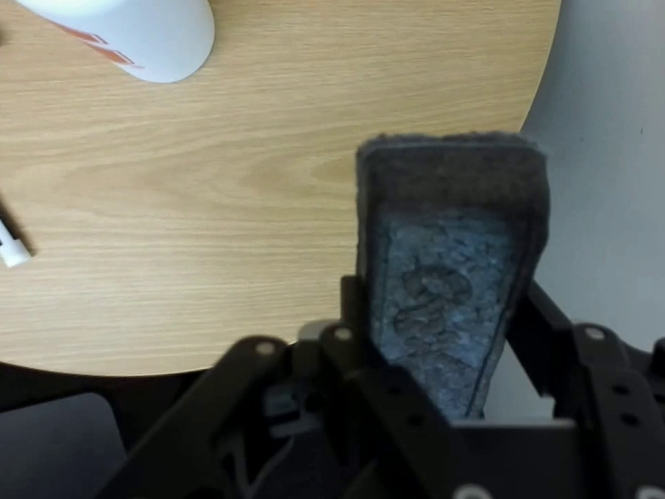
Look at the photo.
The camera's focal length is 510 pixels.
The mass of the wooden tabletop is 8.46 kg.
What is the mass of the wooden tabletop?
The wooden tabletop has a mass of 8.46 kg.
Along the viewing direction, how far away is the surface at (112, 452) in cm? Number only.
46.9
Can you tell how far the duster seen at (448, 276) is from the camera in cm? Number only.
13.1
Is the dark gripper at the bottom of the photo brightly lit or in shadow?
The gripper is mostly in shadow.
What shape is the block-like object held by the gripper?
It is a rectangular block with slightly rounded corners.
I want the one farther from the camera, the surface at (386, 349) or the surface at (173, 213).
surface at (173, 213)
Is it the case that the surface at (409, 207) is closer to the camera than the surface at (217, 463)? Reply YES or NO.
NO
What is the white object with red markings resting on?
It is resting on the wooden tabletop.
